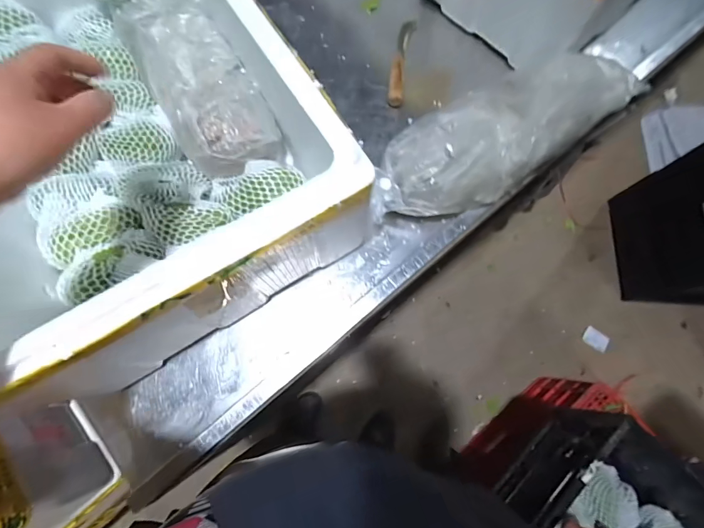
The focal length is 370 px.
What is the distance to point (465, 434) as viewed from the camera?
1174mm

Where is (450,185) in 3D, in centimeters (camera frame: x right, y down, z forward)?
(12.4, -9.9, 46.0)

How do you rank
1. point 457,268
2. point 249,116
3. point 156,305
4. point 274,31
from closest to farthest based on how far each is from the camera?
1. point 156,305
2. point 274,31
3. point 249,116
4. point 457,268

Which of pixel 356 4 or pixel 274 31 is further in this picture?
pixel 356 4

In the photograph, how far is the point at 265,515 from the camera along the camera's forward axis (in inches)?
7.73

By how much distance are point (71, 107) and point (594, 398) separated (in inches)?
45.71

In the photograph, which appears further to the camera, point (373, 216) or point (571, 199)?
point (571, 199)

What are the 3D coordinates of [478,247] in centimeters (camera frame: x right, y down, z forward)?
(41.5, -5.3, 119.3)

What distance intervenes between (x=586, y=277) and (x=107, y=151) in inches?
54.25

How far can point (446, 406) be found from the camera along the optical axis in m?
1.198

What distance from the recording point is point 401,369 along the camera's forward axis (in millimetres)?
1212

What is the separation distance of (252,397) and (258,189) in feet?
0.845

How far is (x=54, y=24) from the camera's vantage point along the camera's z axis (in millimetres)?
527

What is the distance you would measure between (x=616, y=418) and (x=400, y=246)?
51.6 centimetres

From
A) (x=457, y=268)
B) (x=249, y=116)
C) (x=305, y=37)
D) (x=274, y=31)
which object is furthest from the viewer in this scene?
(x=457, y=268)

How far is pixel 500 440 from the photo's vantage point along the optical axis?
111.2 cm

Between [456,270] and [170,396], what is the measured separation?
3.146 feet

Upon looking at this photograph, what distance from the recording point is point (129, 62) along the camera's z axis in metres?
0.511

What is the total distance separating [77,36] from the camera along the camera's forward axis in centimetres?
51.5

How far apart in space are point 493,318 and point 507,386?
21.8 cm

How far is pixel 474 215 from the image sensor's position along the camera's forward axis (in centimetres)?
50.3

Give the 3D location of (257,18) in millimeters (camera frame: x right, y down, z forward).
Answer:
(-95, -248, 367)

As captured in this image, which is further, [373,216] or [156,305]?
[373,216]
